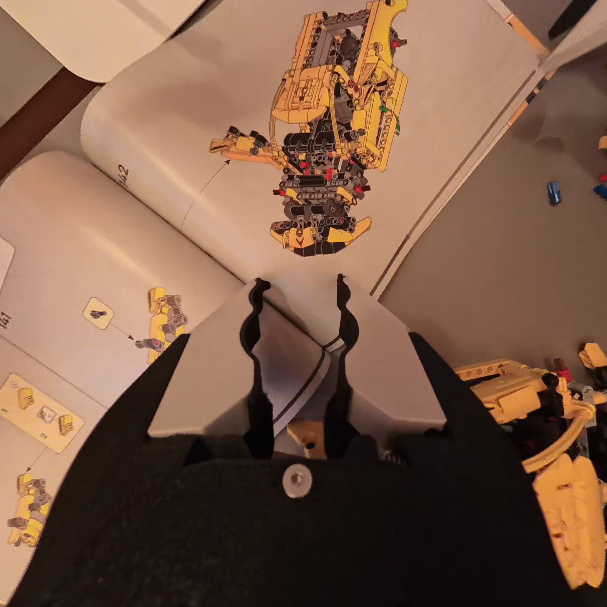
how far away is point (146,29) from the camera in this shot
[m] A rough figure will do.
It's 0.16 m away.
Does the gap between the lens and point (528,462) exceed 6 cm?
Yes.
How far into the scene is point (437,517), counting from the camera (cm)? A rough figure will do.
Approximately 5 cm.
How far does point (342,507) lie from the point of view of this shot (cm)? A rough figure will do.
Maybe 5 cm.
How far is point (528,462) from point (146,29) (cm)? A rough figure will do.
I get 32 cm.
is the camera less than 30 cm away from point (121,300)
Yes.
